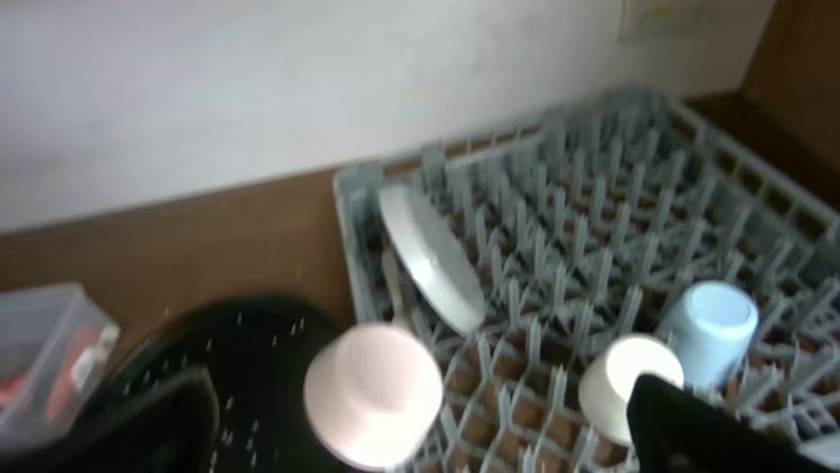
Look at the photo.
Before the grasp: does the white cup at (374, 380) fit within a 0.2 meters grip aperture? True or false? True.
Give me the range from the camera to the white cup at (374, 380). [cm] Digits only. 32.7
